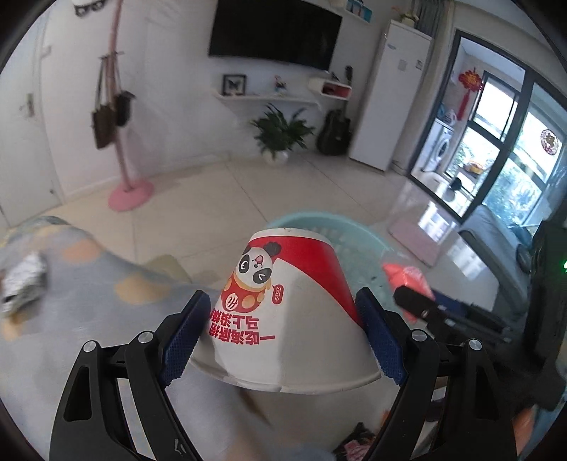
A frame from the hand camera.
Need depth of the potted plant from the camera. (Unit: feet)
Approx. 4.9 feet

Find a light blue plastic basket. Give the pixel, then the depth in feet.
(319, 222), 1.2 feet

